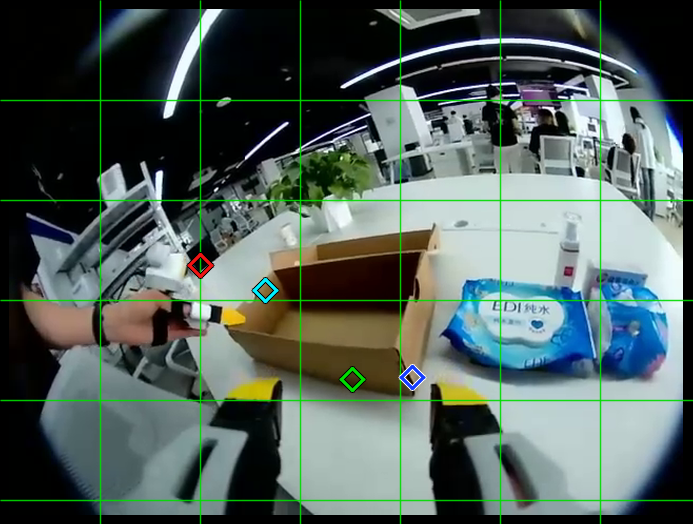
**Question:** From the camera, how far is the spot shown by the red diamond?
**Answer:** Depth: 2055 millimeters.

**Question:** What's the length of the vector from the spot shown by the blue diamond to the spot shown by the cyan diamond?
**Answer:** Roughly 301 millimeters.

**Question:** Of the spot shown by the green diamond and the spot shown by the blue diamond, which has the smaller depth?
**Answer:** Going with the spot shown by the blue diamond.

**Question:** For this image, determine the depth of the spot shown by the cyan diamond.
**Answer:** 388 millimeters from the camera.

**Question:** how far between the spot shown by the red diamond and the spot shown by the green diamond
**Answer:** Just about 2542 millimeters.

